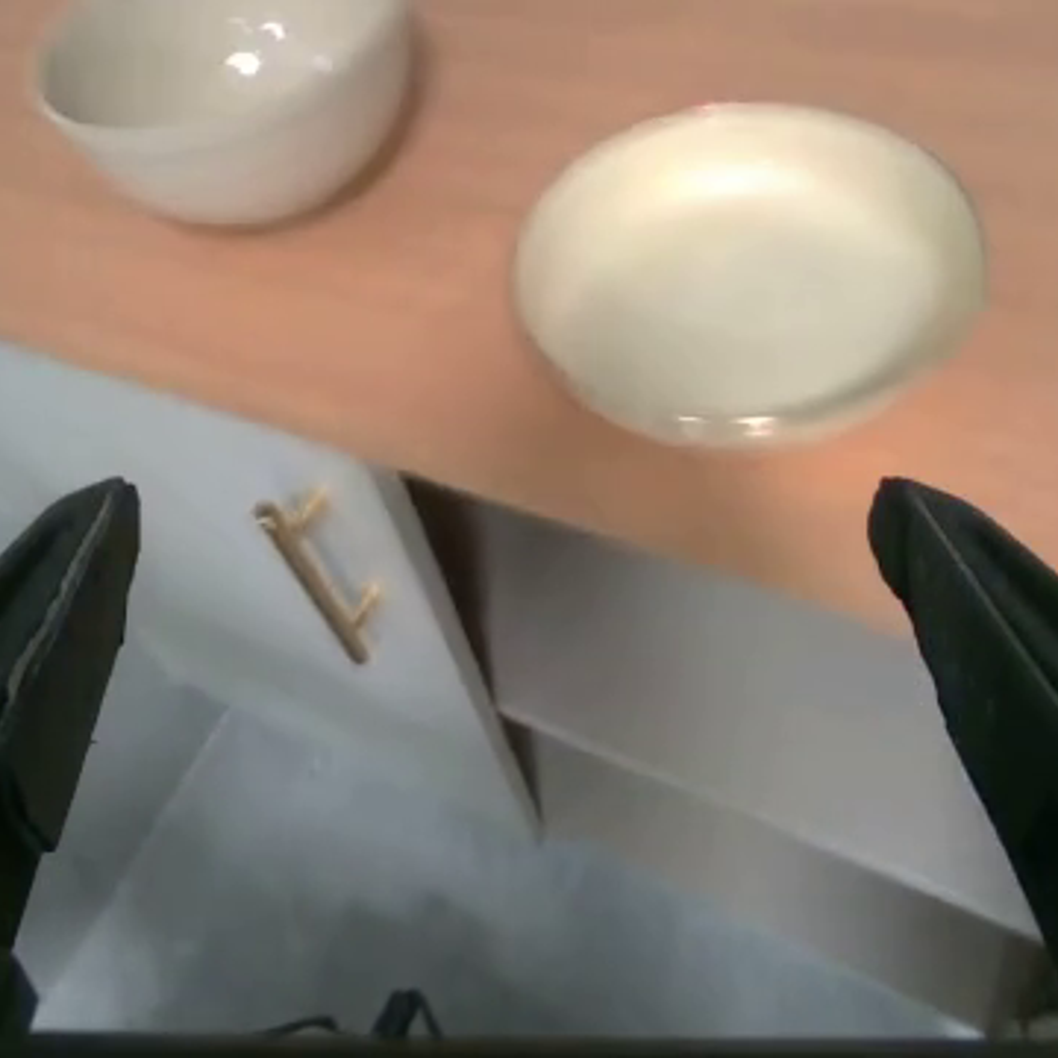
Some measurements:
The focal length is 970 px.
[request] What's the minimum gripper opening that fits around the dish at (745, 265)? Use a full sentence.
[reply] The width of the dish at (745, 265) is 14.3 centimetres.
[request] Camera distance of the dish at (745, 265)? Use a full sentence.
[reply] From the lens, the dish at (745, 265) is about 31.8 centimetres away.
